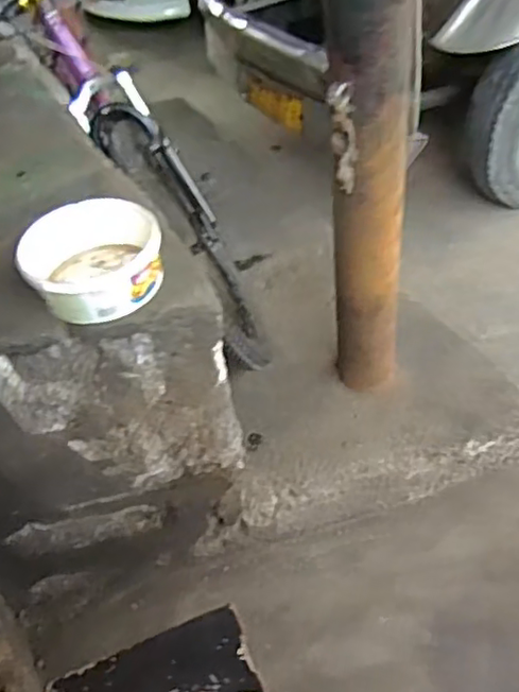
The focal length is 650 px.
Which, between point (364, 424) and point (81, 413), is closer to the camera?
point (81, 413)

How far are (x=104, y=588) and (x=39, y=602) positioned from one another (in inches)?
5.39

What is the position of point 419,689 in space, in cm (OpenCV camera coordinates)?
(32.3, 69.1, 128.3)

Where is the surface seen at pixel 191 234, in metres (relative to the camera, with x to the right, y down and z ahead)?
(-0.167, -0.279, 1.653)

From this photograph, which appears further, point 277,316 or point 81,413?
point 277,316

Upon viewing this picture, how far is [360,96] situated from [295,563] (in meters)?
1.012

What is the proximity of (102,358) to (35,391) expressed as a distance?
13.3 cm

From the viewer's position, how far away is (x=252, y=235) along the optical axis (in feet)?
7.140

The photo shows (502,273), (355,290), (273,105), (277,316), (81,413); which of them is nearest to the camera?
(81,413)

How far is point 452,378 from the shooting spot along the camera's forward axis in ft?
5.289

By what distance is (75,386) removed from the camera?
105.7 cm

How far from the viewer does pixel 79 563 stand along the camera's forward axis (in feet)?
4.672

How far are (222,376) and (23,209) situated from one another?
1.400ft

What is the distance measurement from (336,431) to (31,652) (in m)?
0.820

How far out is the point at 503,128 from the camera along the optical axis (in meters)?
2.086

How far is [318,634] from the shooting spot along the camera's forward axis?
55.19 inches

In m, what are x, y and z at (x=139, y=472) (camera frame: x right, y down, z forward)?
(-0.219, 0.236, 1.219)

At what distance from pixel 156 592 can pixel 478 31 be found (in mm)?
1781

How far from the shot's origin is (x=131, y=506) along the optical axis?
1.306 meters

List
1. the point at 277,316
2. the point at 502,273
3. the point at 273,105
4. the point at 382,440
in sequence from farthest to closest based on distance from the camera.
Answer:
the point at 273,105
the point at 502,273
the point at 277,316
the point at 382,440

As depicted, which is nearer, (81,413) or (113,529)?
(81,413)

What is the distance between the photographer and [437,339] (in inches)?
66.76

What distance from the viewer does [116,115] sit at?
1.467 metres
